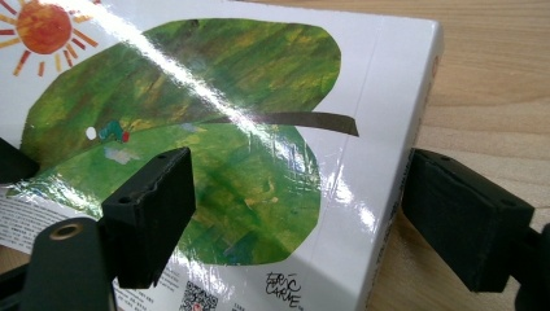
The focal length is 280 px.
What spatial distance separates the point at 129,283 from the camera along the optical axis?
0.06 meters

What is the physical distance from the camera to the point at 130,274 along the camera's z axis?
6.2cm

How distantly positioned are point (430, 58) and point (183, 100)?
3.16 inches

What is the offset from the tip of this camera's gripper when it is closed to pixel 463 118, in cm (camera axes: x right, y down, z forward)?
(7.0, -2.4, 0.5)

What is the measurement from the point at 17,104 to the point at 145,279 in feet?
0.39

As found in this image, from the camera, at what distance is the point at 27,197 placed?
0.12 metres

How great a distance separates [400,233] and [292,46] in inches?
3.09

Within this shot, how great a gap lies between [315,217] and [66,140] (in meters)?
0.11

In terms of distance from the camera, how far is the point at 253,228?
3.43 inches

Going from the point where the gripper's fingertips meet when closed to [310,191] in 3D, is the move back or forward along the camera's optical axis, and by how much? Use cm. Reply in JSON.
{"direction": "back", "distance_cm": 2.9}

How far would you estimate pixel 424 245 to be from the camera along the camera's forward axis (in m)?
0.10

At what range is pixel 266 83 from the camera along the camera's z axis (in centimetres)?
9.2

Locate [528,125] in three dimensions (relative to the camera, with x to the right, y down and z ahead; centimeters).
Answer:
(9.6, -1.2, 10.6)

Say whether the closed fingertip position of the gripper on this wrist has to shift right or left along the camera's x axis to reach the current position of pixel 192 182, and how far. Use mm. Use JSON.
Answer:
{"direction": "left", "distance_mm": 34}

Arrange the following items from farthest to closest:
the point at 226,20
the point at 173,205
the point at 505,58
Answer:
the point at 505,58
the point at 226,20
the point at 173,205

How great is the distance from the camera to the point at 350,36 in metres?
0.09

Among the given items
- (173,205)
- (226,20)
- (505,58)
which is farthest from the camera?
(505,58)

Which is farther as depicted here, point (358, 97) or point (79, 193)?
point (79, 193)

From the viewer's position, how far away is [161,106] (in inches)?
4.08

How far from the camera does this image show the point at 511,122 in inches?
4.27

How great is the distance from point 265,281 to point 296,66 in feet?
0.22

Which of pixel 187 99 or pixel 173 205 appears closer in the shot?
pixel 173 205

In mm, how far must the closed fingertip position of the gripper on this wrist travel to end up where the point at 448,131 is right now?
67

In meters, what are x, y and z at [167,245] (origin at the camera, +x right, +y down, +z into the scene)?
(-0.027, 0.023, 0.072)

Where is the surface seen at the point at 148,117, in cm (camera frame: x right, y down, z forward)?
(-4.7, -1.5, 10.5)

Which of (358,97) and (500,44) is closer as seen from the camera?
(358,97)

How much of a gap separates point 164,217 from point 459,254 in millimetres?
73
